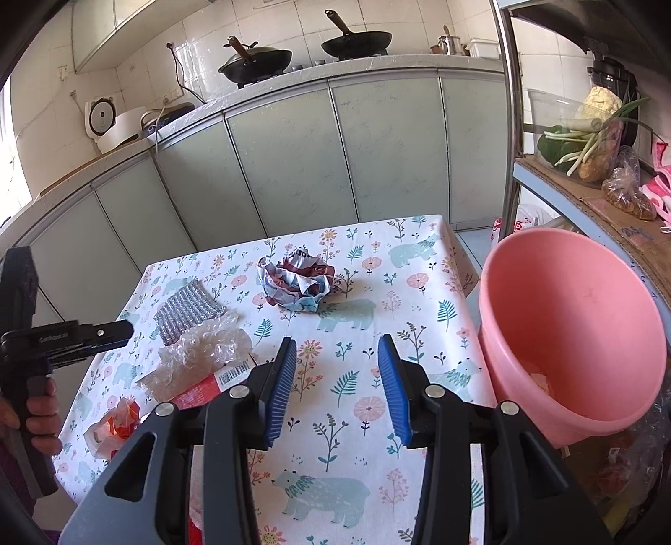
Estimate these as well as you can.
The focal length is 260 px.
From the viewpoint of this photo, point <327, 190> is 0.976 meters away.
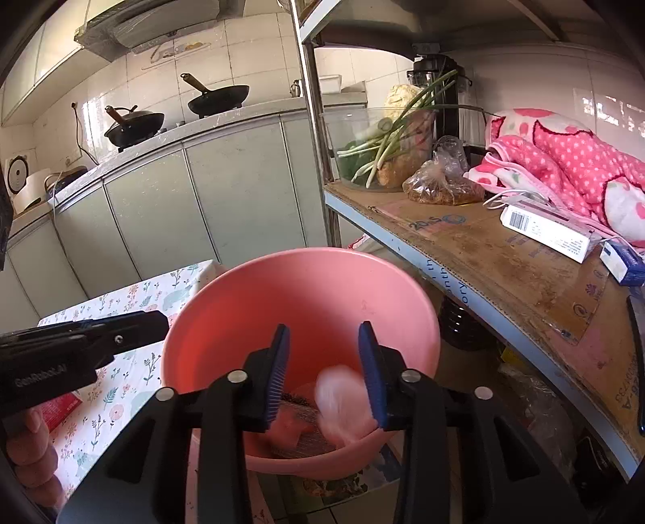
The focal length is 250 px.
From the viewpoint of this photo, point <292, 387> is 0.321 meters away.
